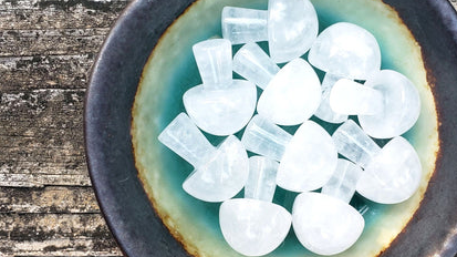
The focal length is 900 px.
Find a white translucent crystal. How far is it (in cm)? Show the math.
Position in the image: (274, 24)
Edges: (222, 24), (318, 23)
Size in pixels = √((318 − 222)² + (24 − 23)²) = 96 px
Actual size ≈ 3.2 cm
Depth = focal length × actual size / size in pixels = 900 × 3.2 / 96 = 30.0 cm
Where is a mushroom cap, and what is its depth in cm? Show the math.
Position in the image: (345, 51)
Edges: (311, 48), (381, 57)
Size in pixels = √((381 − 311)² + (57 − 48)²) = 71 px
Actual size ≈ 2.3 cm
Depth = focal length × actual size / size in pixels = 900 × 2.3 / 71 = 29.2 cm
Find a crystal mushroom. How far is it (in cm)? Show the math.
Position in the image: (256, 213)
Edges: (249, 255), (265, 157)
Size in pixels = √((265 − 249)² + (255 − 157)²) = 99 px
Actual size ≈ 3.2 cm
Depth = focal length × actual size / size in pixels = 900 × 3.2 / 99 = 29.1 cm
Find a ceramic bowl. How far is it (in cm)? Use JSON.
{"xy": [191, 223], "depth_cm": 29.7}
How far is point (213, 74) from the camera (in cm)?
29.7
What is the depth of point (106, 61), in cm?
27.5
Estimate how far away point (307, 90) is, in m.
0.303
